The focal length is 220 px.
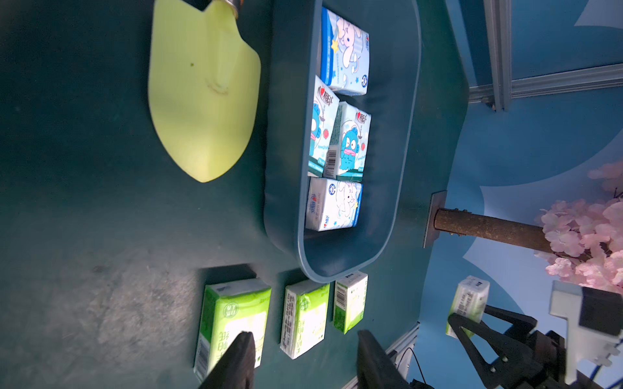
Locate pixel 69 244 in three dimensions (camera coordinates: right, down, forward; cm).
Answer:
(-13.2, 1.8, 12.0)

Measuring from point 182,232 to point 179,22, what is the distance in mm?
124

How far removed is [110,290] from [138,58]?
133mm

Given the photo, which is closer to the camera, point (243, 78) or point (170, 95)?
point (170, 95)

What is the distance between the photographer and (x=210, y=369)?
169mm

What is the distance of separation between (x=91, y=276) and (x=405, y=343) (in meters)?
0.774

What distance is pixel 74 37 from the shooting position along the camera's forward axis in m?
0.108

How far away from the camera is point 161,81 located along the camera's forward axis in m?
0.129

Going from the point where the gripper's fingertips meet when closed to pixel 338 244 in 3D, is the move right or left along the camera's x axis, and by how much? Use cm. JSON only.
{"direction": "right", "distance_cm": 3.7}

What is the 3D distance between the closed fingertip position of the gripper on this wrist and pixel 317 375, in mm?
307

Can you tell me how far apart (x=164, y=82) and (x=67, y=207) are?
0.083 meters

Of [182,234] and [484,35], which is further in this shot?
[484,35]

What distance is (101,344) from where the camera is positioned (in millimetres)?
138

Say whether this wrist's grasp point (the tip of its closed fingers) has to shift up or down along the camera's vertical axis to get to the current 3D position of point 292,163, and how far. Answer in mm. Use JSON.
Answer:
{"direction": "up", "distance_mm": 80}

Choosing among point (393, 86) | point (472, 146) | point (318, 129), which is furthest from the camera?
point (472, 146)

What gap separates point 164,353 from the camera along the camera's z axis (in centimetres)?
16.7

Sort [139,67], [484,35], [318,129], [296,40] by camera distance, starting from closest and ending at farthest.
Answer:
[139,67]
[296,40]
[318,129]
[484,35]

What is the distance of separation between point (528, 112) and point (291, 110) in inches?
32.73

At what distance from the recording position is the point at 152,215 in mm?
145

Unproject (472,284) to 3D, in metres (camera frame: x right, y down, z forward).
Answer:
(0.223, 0.097, 0.293)

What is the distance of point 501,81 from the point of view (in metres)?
0.543

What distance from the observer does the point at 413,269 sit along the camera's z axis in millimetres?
586

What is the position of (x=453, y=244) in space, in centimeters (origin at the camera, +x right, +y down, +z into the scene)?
(47.8, 11.1, 70.8)

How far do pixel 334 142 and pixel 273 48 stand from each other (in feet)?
0.316

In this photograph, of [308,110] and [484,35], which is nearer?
[308,110]

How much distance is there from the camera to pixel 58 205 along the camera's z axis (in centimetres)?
11.4

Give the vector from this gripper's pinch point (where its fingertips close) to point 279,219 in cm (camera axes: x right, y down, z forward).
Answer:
(-2.2, -4.2, 7.9)
